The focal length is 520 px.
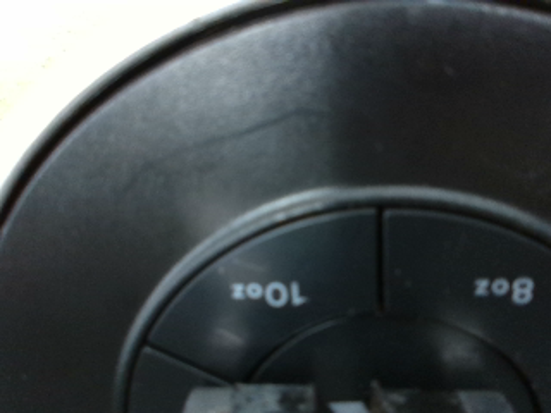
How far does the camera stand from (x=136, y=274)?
2.47 inches

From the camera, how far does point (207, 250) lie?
61mm

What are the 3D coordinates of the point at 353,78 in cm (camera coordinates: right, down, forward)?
(0.7, -1.3, 5.3)

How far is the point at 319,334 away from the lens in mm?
63

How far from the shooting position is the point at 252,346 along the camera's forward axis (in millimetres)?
64

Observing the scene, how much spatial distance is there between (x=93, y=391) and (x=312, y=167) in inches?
1.63

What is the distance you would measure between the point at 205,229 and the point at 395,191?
0.02 meters

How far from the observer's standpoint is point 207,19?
0.174ft

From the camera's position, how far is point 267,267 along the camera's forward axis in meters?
0.06

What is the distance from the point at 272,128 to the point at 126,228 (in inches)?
0.82

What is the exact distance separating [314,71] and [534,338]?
39mm

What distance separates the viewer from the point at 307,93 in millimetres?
54

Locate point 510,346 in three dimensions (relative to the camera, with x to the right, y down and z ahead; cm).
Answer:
(2.6, 1.6, 6.1)

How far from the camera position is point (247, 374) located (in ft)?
0.21

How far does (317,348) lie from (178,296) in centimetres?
1.8

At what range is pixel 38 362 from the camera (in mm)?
68

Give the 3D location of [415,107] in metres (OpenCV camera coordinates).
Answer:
(0.013, -0.010, 0.054)
